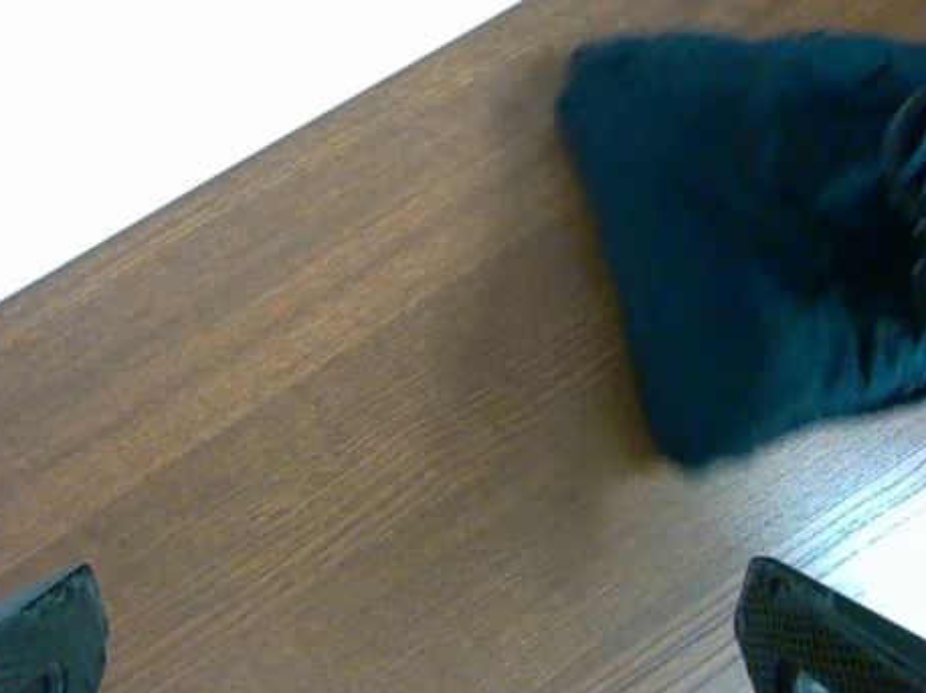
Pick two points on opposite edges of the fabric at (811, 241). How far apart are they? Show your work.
True size ≈ 25.0 cm
Opposite edges: (752, 41), (862, 411)
Size in pixels = √((862 - 752)² + (411 - 41)²) = 386 px
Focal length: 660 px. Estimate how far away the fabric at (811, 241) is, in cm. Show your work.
Depth = focal length · true size / size in pixels = 660 · 25.0 / 386 = 42.7 cm
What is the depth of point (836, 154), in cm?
39.2
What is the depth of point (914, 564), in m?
0.375
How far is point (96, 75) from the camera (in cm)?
31.6
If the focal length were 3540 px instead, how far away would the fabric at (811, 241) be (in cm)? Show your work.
Depth = focal length · true size / size in pixels = 3540 · 25.0 / 386 = 229.3 cm
